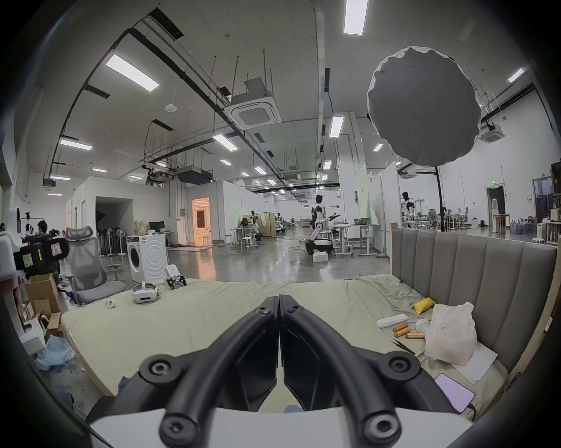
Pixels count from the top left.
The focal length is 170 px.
Prompt: At what distance from the camera does point (220, 186) appear?
A. 7.24 m
B. 16.11 m
C. 10.80 m
Response: A. 7.24 m

Prompt: Is the distance from the camera to point (228, 165) smaller than the distance from the camera to point (158, 321)?
A. No
B. Yes
Response: A. No

Prompt: How far back from the lens is point (368, 225)?
A. 2.46 m
B. 3.60 m
C. 7.73 m
D. 5.27 m
Response: B. 3.60 m

